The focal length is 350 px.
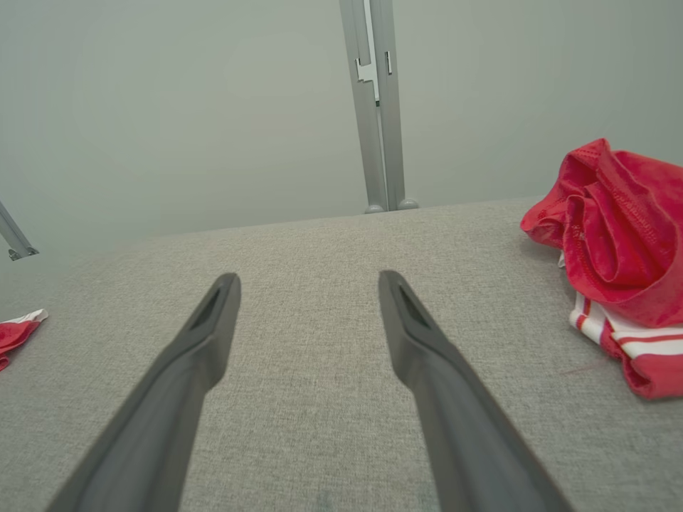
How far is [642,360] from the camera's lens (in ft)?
0.602

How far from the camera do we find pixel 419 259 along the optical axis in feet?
1.002

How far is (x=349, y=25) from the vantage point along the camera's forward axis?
0.563m

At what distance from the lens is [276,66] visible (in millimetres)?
602

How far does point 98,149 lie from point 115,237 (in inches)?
9.24

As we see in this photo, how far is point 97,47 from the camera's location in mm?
605

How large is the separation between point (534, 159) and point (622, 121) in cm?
13.2

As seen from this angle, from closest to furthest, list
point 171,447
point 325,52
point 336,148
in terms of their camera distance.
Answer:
1. point 171,447
2. point 325,52
3. point 336,148

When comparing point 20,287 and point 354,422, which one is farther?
point 20,287

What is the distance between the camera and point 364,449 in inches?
7.00

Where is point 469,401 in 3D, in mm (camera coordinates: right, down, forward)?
(25, 29, 72)

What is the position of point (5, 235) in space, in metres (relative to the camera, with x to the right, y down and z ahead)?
(-0.952, -0.060, 0.864)

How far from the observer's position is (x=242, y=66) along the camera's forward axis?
23.88 inches

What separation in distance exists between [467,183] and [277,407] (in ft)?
1.970

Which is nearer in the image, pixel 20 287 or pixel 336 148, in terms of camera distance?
pixel 20 287

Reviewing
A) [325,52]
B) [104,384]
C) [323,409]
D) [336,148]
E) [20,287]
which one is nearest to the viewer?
[323,409]

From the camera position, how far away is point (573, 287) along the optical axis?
0.254 metres

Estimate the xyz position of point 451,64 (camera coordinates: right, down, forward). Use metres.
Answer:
(0.176, -0.309, 0.584)

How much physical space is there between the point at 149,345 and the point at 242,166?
521 millimetres

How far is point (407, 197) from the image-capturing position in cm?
71.9

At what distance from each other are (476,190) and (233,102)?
487 millimetres

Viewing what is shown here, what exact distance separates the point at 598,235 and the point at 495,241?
0.078m

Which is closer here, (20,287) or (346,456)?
(346,456)
